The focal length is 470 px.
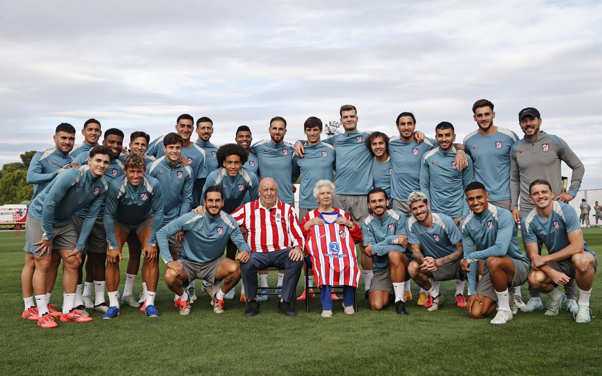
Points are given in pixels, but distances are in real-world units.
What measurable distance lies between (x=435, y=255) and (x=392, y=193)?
1232mm

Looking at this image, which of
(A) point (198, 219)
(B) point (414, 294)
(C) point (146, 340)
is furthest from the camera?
(B) point (414, 294)

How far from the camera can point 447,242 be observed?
5438 mm

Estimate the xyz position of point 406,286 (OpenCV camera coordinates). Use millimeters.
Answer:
(1347, 1256, 5965)

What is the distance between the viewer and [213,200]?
542 centimetres

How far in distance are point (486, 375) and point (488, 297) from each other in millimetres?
1874

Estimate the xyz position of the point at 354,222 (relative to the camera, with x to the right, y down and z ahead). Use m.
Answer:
(0.74, 0.47, 6.41)

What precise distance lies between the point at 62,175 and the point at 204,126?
269cm

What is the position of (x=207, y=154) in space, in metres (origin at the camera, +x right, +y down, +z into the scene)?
(-1.40, -0.51, 7.02)

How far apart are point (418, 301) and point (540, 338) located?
6.19ft

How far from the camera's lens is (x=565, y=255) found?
465 centimetres

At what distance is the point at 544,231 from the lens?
4781 millimetres

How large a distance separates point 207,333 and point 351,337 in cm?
137

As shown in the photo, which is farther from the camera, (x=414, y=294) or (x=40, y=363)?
(x=414, y=294)

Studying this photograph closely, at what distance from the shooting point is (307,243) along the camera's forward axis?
5.64 metres

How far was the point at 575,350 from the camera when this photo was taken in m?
3.55

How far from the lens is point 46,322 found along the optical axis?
4.72 meters

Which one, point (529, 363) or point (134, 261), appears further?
point (134, 261)

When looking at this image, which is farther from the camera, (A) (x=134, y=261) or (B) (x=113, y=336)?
(A) (x=134, y=261)

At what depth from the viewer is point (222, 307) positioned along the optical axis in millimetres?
5492

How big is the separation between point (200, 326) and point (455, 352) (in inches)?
98.2

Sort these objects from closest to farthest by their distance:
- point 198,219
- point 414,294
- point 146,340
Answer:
1. point 146,340
2. point 198,219
3. point 414,294

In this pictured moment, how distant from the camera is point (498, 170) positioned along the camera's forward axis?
19.2 feet
